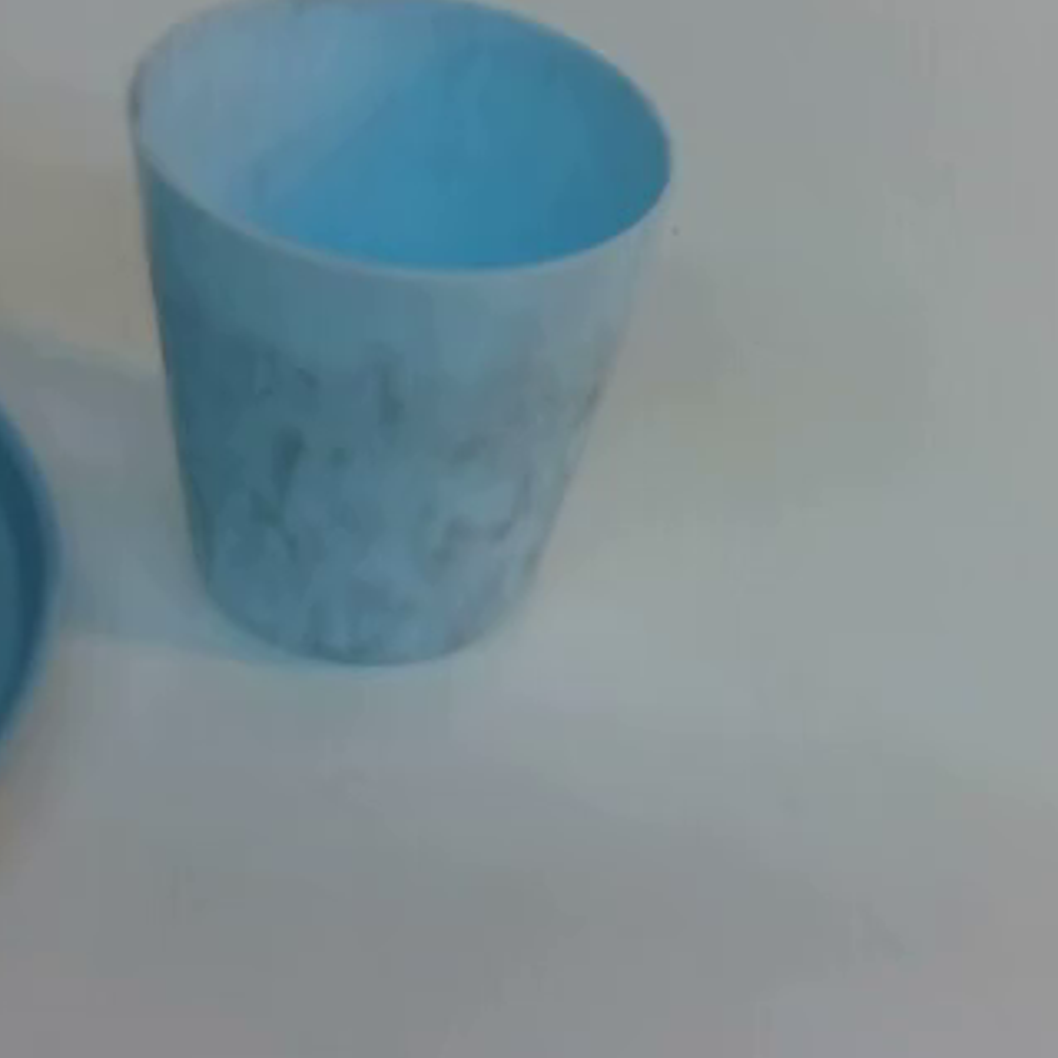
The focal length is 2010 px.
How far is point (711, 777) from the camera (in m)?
0.322
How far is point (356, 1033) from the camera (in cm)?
27.5
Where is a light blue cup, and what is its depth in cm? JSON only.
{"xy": [406, 187], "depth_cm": 32.7}
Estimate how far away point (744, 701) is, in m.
0.336
